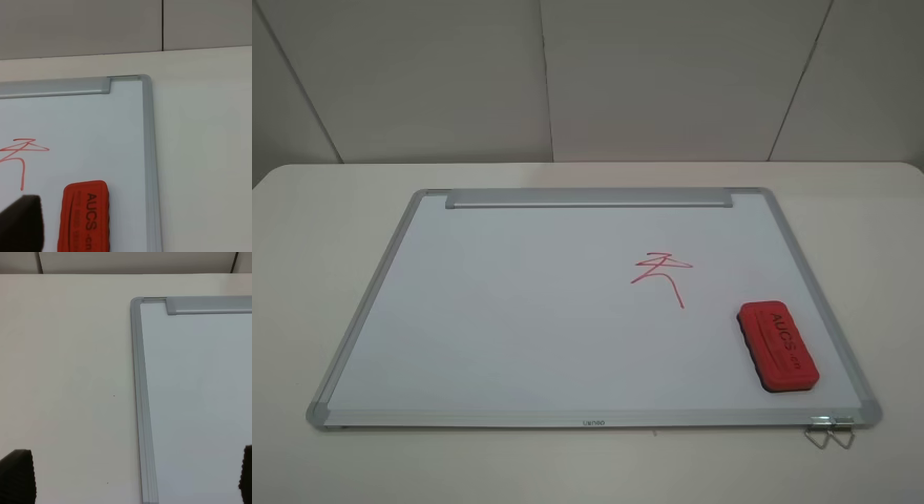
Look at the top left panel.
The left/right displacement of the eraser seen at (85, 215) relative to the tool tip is 0.064 m to the left.
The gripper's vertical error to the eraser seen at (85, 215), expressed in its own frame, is 0.176 m down.
